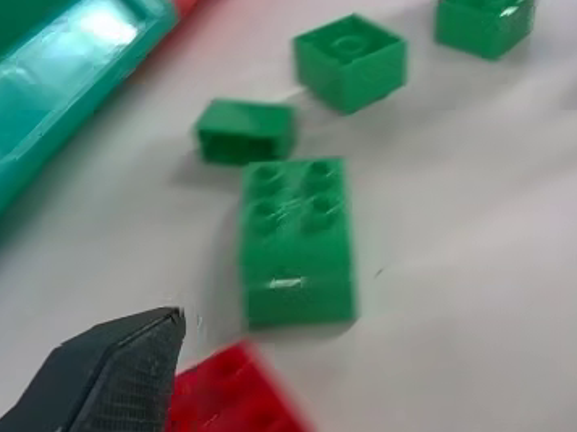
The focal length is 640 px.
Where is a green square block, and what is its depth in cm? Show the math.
Position in the image: (349, 60)
Opposite edges: (303, 83), (405, 42)
Size in pixels = √((405 − 303)² + (83 − 42)²) = 110 px
Real size ≈ 4.3 cm
Depth = focal length × real size ÷ size in pixels = 640 × 4.3 ÷ 110 = 25.0 cm
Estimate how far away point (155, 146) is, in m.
0.238
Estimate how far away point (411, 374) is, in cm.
16.1
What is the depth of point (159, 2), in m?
0.251
